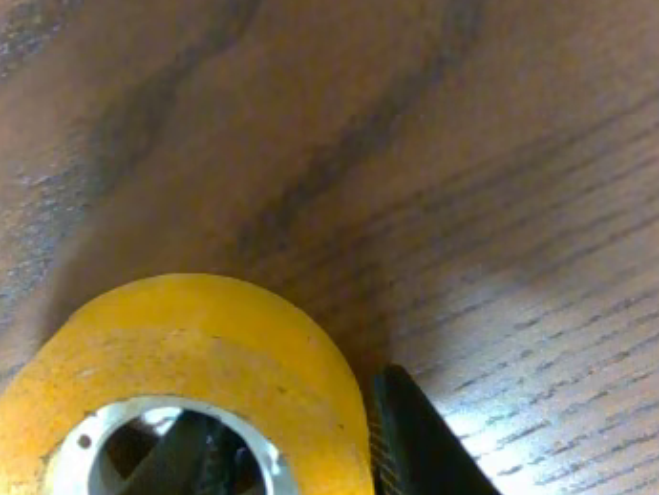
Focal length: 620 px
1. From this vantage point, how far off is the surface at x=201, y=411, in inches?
I'd say 3.2 in.
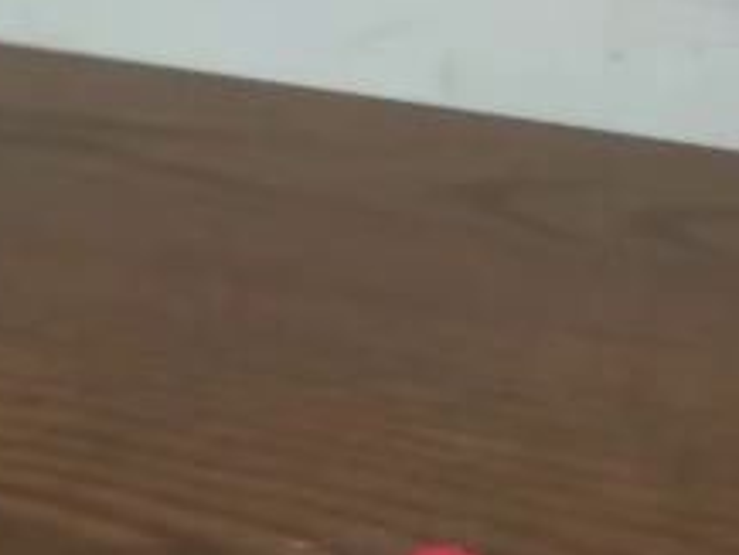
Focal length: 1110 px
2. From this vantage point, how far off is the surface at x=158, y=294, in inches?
I'd say 17.8 in.
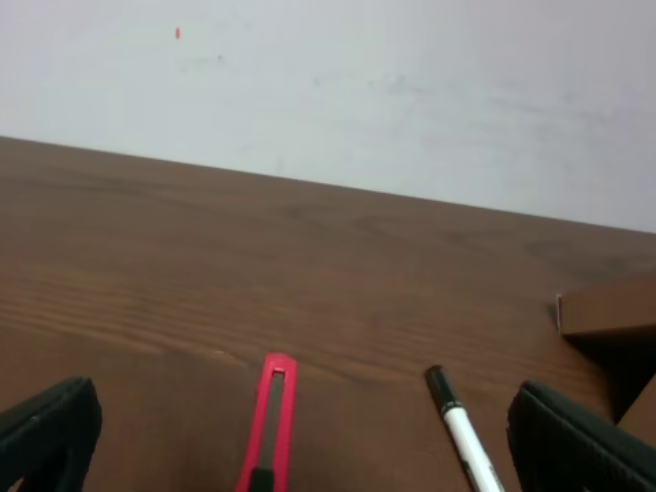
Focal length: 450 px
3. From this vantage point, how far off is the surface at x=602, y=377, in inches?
I'd say 14.6 in.
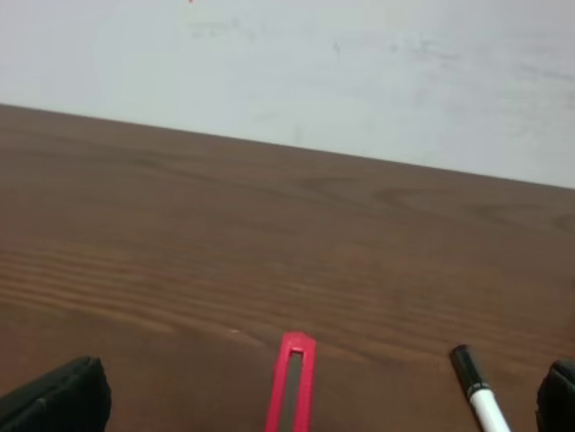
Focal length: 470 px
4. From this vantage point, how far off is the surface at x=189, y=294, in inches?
I'd say 14.4 in.
